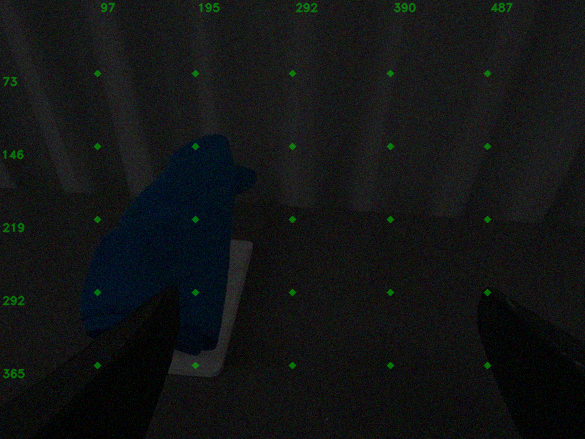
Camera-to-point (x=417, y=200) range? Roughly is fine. roughly 703 mm
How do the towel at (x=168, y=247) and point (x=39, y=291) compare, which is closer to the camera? the towel at (x=168, y=247)
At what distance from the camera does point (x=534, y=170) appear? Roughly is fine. roughly 640 mm
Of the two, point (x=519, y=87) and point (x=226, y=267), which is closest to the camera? point (x=226, y=267)
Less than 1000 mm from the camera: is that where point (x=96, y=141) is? yes
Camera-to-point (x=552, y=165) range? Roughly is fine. roughly 620 mm
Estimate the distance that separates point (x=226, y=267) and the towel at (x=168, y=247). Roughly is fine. roughly 62 mm
